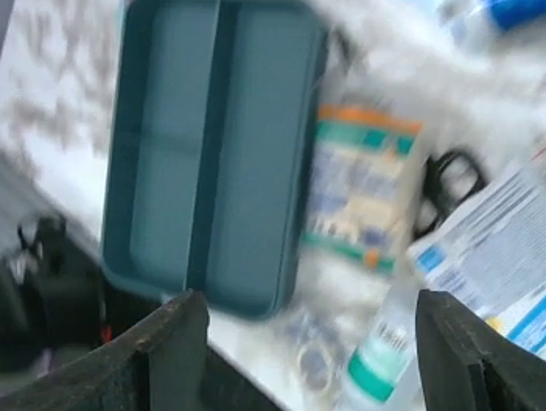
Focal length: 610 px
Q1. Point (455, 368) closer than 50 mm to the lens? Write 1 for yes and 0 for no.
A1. 0

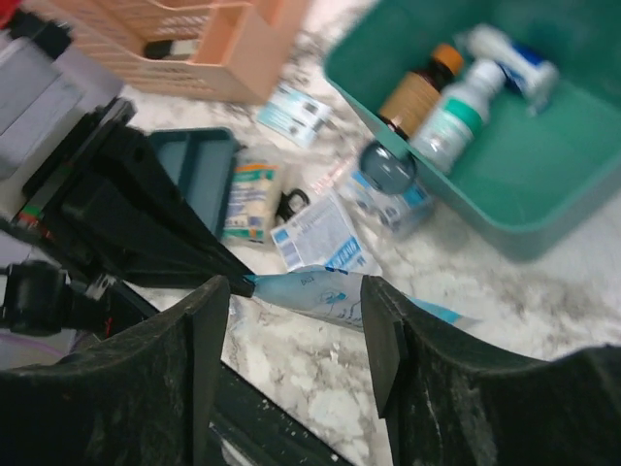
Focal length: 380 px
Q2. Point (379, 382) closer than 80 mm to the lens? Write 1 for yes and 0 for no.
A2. 0

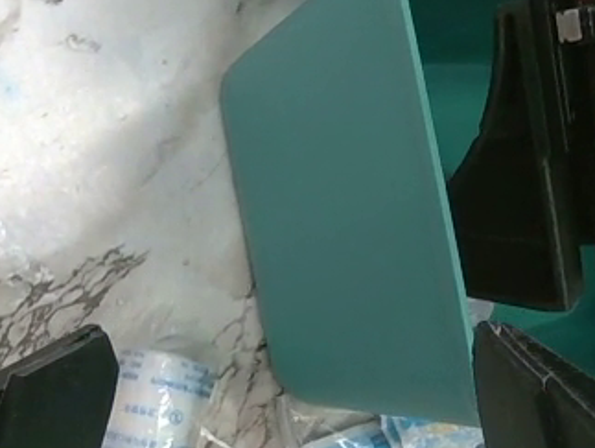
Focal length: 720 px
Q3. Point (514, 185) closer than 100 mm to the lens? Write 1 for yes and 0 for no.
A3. 0

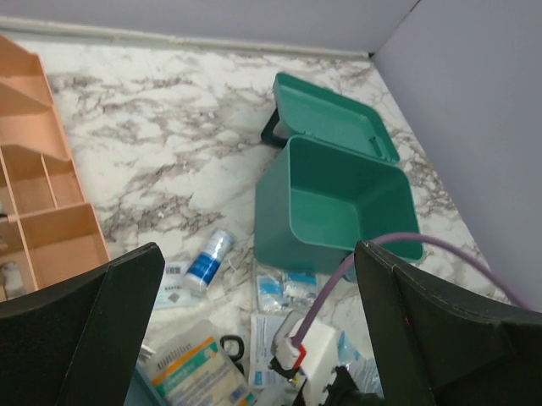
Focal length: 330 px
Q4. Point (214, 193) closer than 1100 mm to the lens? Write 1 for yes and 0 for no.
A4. 1

